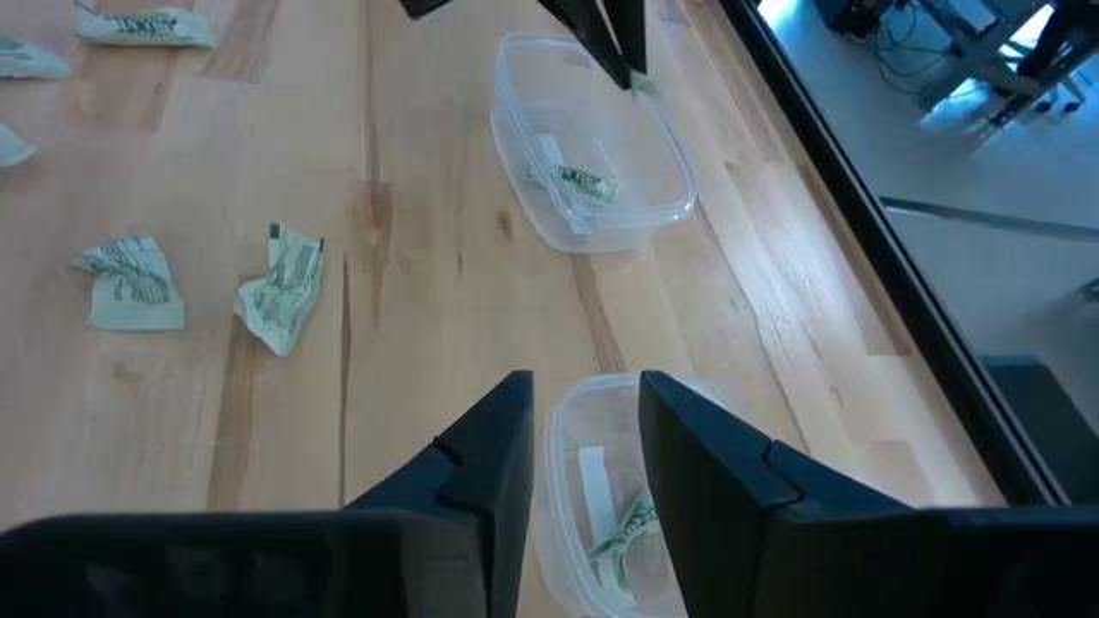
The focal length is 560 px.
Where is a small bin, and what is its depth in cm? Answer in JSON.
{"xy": [589, 127], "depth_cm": 37.9}
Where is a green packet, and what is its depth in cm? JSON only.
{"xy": [189, 33], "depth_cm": 30.8}
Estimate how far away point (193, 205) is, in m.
0.253
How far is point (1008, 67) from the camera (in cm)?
288.1
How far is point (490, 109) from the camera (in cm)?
36.0
